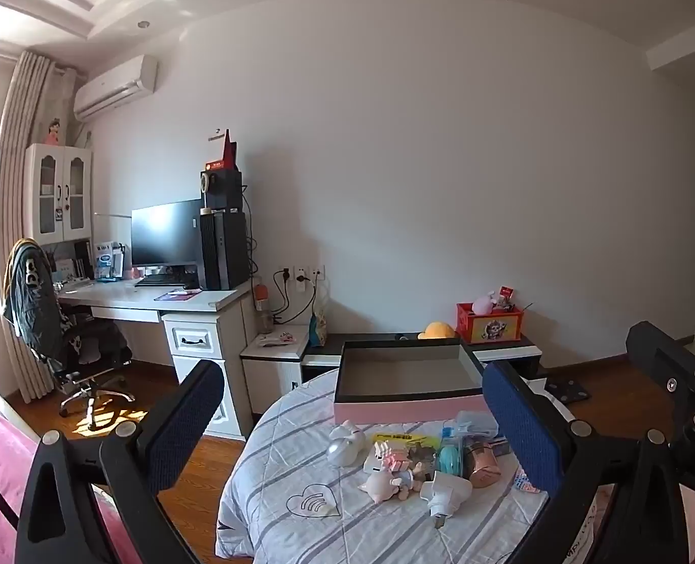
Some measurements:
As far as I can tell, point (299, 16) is 1.41 metres from the camera.
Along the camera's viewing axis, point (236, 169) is 1.47 metres out.
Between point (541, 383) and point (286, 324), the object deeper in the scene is point (286, 324).
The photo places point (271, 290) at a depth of 1.71 metres.
